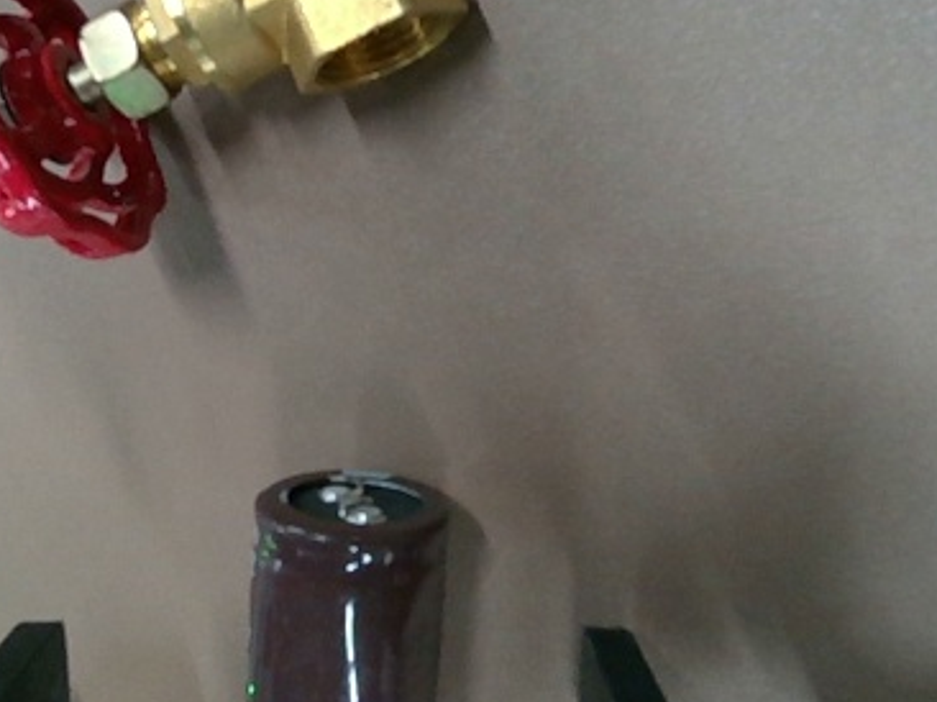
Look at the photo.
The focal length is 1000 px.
**Question:** Ignoring left and right, is the red spoked handwheel up or down from the dark brown electrolytic capacitor in the picture?
**Answer:** up

**Question:** Based on the image, should the gripper go left or right to approach the red spoked handwheel?
**Answer:** left

**Question:** If the dark brown electrolytic capacitor stays put, which way does the red spoked handwheel go to reach it, right or left?
**Answer:** right

